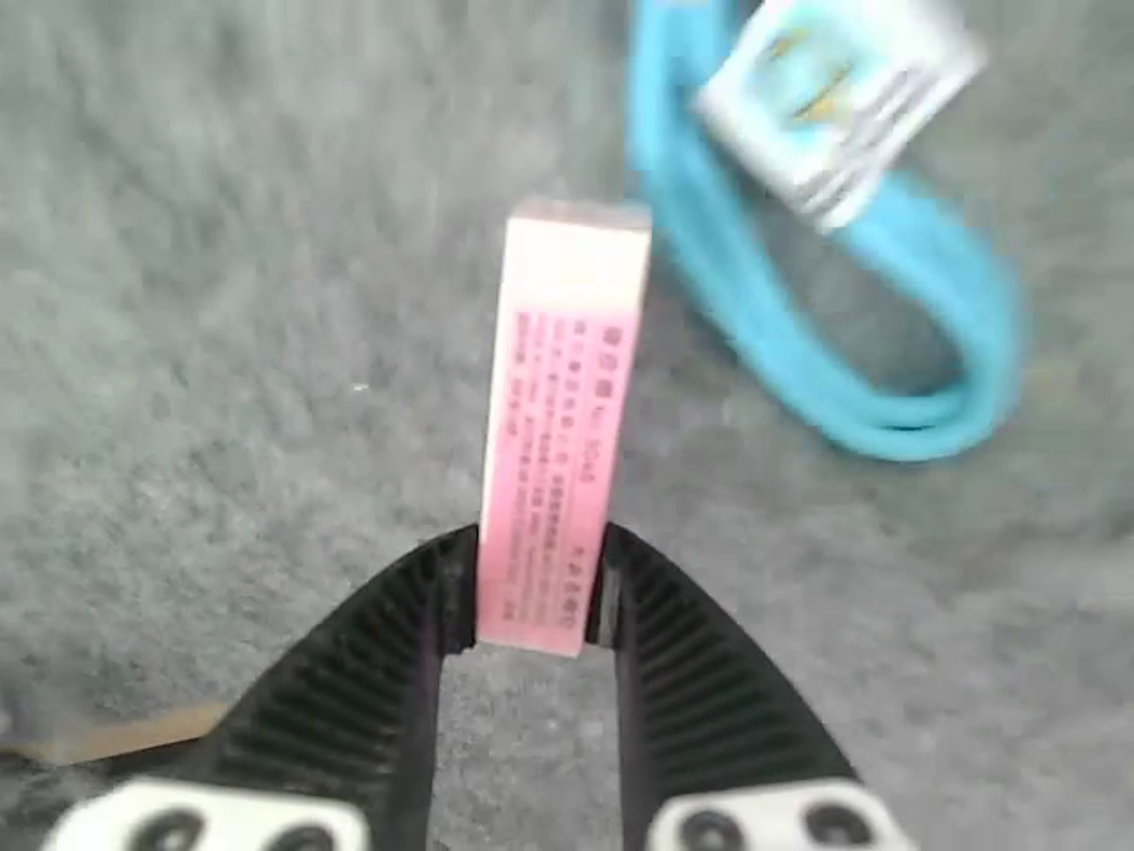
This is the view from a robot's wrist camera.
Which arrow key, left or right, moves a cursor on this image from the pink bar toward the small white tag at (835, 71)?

Right

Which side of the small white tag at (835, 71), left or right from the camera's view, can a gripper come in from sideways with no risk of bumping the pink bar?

Right

